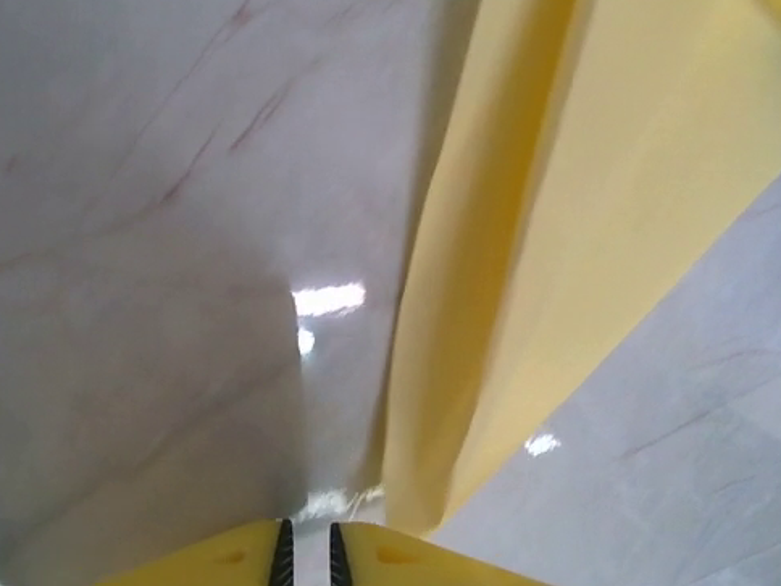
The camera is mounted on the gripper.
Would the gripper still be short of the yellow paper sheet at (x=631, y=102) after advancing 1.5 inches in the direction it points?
No
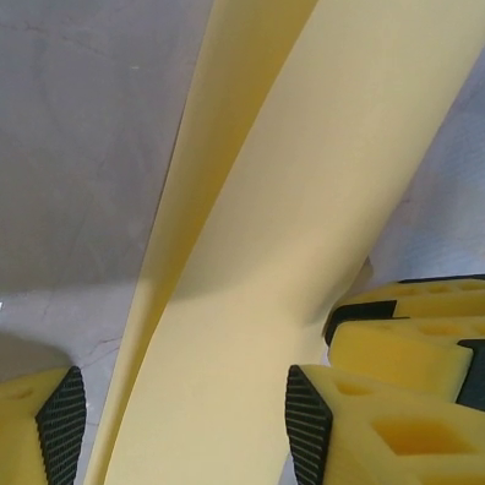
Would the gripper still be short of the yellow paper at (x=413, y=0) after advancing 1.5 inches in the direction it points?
Yes
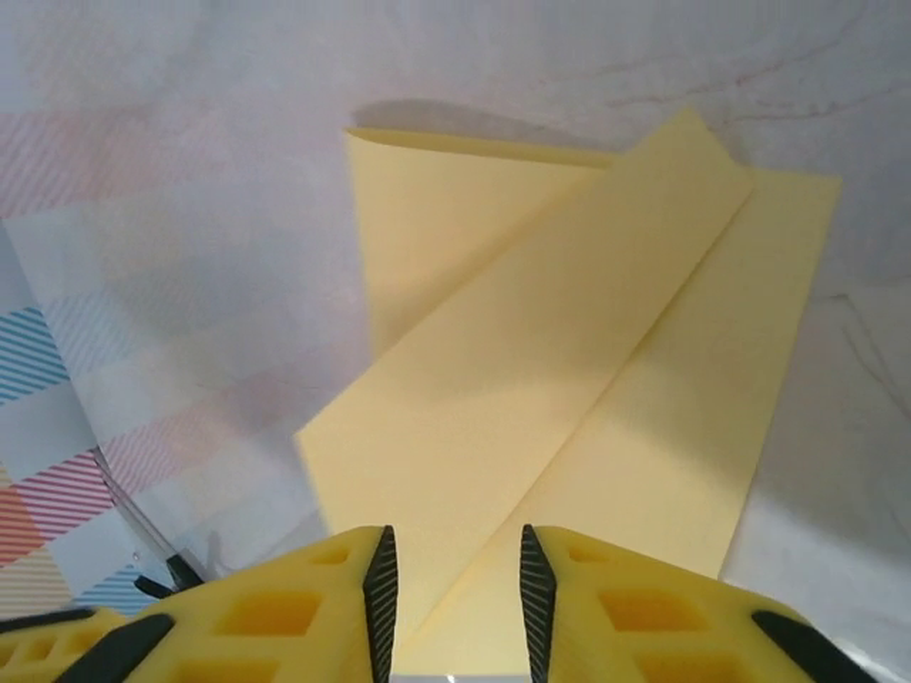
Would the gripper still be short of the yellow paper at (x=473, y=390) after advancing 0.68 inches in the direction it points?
Yes
